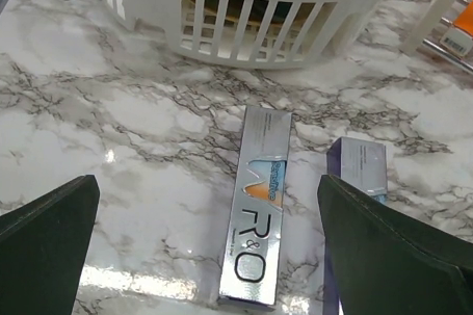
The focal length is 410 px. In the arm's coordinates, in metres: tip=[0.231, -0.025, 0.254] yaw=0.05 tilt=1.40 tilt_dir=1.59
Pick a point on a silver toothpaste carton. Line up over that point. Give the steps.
Silver toothpaste carton: at (250, 277)
Where the gripper would land: (178, 292)
Offset right in the picture ≈ 0.057 m
Offset up in the picture ≈ 0.006 m
Picture right, in the arm's axes = (cos(yaw), sin(yaw)) = (cos(0.05), sin(0.05)) = (0.999, 0.050)
Picture up, in the arm's axes = (-sin(yaw), cos(yaw)) = (-0.050, 0.999)
Move = offset right × picture right + offset up × picture up = 0.057 × (0.999, 0.050) + 0.006 × (-0.050, 0.999) = (0.057, 0.009) m
New position = tip + move = (0.231, -0.025) + (0.057, 0.009) = (0.288, -0.016) m
Distance to move = √(0.057² + 0.009²) = 0.058 m
Lined up before moving (within 0.02 m)? 0.058 ≥ 0.02, so no
